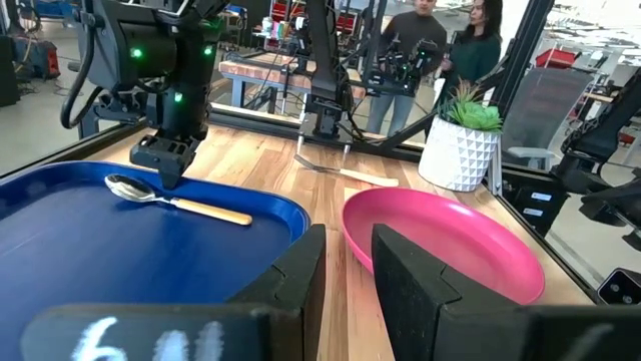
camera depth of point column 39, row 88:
314 cm
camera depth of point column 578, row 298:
40 cm
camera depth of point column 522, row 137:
203 cm
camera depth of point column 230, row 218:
41 cm
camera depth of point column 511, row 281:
39 cm
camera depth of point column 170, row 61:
33 cm
